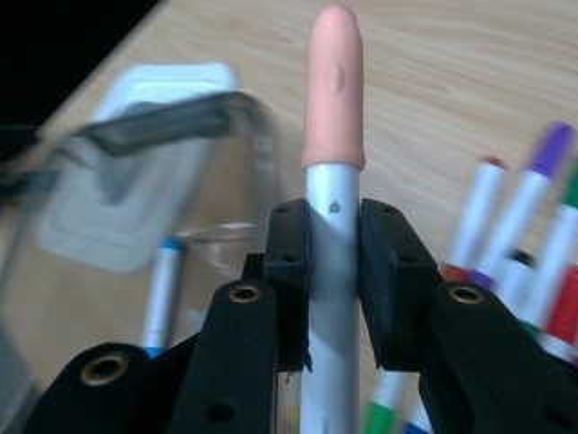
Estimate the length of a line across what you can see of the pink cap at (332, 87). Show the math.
Physical size ≈ 1.5 cm
Edge pixels: (307, 87), (362, 87)
Size in pixels = 362 - 307 = 55 px
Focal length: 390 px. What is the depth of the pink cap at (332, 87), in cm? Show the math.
Depth = focal length · physical size / size in pixels = 390 · 1.5 / 55 = 10.6 cm
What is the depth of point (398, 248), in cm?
7.9
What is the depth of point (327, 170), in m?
0.100
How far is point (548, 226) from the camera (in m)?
0.261
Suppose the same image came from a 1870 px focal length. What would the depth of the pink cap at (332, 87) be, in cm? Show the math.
Depth = focal length · physical size / size in pixels = 1870 · 1.5 / 55 = 51.0 cm
